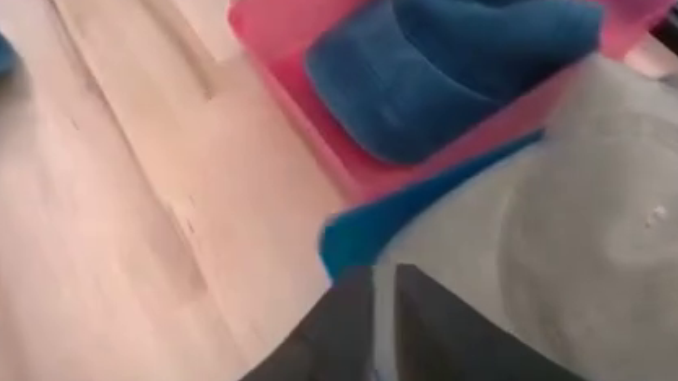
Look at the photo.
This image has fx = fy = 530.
[request] Which way to the tan hat at (631, 259) from the tool tip, left or right?
[reply] right
